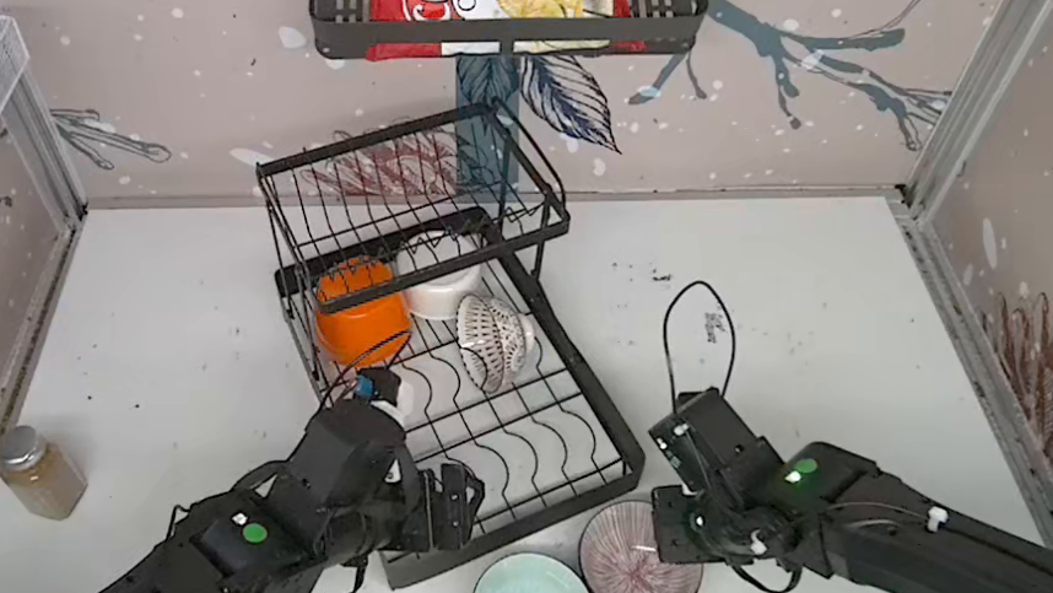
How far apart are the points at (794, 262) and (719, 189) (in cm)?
17.1
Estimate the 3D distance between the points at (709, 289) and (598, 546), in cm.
29.8
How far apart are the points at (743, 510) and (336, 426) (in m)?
0.30
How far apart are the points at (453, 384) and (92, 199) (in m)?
0.62
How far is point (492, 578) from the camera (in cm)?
82.0
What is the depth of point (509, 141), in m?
0.96
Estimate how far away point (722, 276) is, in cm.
115.0
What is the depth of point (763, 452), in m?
0.68
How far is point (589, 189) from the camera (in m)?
1.27
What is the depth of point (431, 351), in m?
1.04
